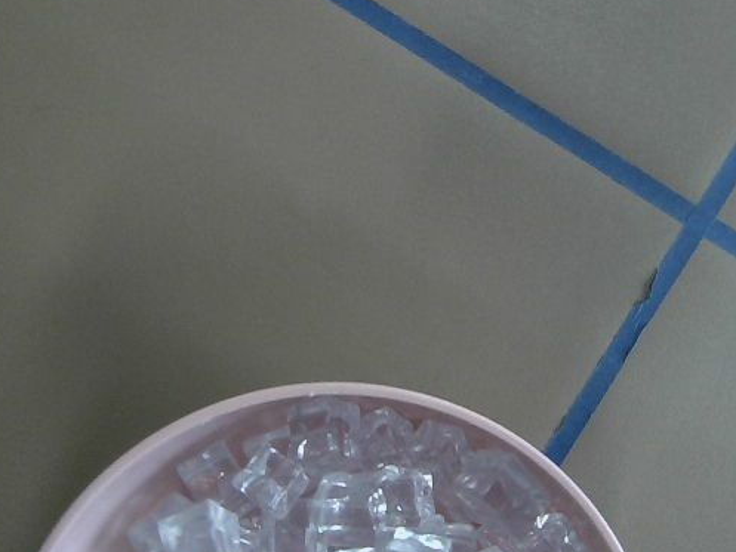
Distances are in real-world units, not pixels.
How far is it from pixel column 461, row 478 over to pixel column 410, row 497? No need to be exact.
roughly 19mm

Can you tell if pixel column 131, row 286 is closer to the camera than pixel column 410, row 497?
no

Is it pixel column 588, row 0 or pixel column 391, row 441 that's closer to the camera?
pixel column 391, row 441

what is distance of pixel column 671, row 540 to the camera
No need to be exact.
roughly 309mm

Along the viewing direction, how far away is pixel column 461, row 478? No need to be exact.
roughly 245mm

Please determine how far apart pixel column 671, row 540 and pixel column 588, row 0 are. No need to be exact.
roughly 247mm

